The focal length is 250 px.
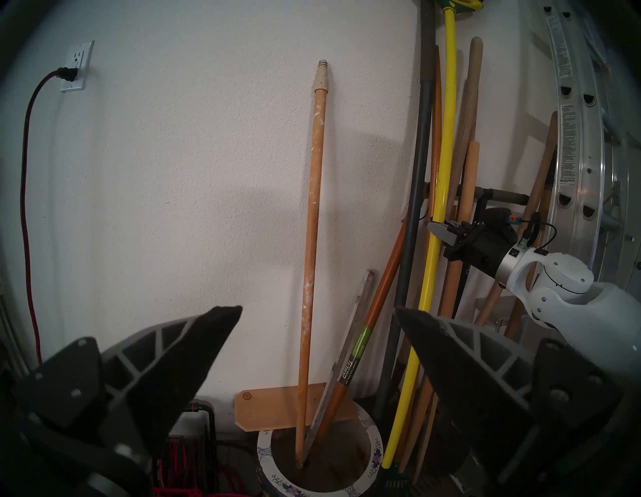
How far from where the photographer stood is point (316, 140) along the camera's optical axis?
0.49 metres

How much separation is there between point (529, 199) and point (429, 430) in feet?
2.60

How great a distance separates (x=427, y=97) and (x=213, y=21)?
0.49 meters

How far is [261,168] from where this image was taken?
533 millimetres

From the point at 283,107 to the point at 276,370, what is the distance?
2.403 ft

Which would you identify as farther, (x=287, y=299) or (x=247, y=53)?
(x=287, y=299)

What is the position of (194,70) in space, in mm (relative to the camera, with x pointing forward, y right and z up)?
(429, -248, 354)

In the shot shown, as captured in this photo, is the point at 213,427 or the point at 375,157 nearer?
the point at 375,157

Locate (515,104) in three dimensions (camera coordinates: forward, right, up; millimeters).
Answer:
(640, 624, 451)

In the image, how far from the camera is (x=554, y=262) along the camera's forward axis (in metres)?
0.28

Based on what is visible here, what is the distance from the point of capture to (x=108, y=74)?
14.86 inches

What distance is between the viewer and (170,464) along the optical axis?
0.58 m

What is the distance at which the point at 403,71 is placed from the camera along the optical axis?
1.747 feet

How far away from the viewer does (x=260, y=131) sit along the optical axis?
50.5 cm

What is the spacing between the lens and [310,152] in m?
0.55

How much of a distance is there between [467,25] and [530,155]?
0.48 m

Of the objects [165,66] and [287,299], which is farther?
[287,299]

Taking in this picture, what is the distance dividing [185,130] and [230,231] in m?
0.23

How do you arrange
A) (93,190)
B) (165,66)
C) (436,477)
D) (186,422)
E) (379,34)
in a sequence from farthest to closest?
(436,477) → (186,422) → (379,34) → (93,190) → (165,66)

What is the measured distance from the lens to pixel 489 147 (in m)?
0.67

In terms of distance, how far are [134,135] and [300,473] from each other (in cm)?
100.5

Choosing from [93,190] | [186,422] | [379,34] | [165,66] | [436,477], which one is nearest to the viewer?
[165,66]

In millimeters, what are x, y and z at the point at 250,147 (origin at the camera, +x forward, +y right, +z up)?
(512, -148, 215)
